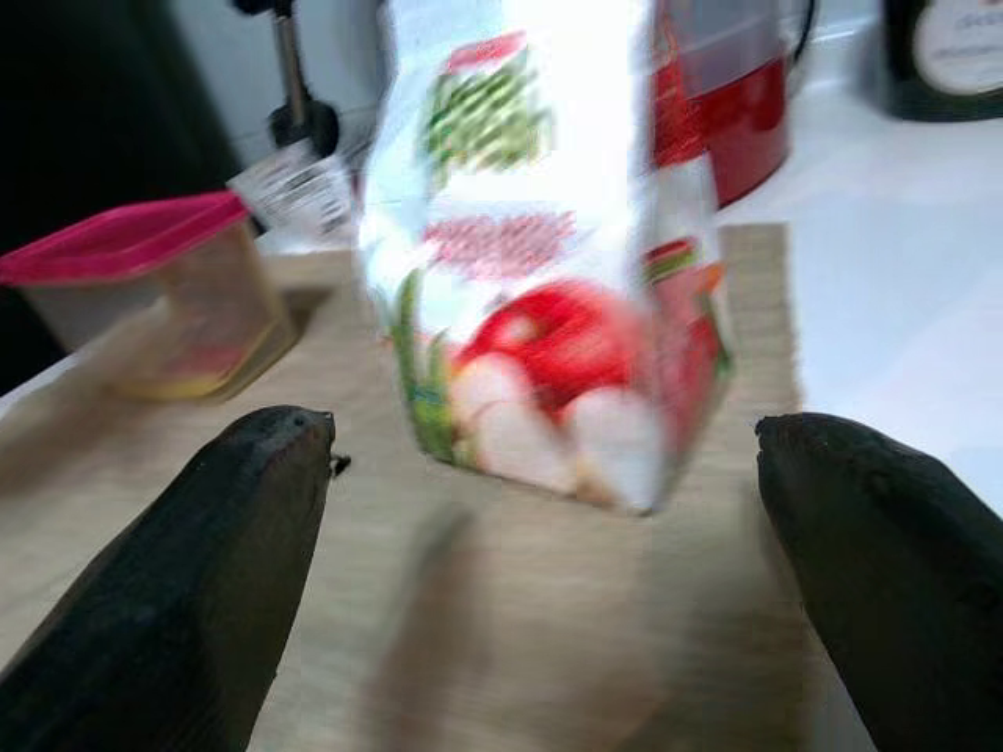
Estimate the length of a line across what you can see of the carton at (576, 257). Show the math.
Physical size ≈ 9.0 cm
Endpoints: (361, 257), (718, 257)
Size in pixels = 718 − 361 = 357 px
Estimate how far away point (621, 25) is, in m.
0.127
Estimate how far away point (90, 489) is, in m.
0.216
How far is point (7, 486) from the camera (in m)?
0.233
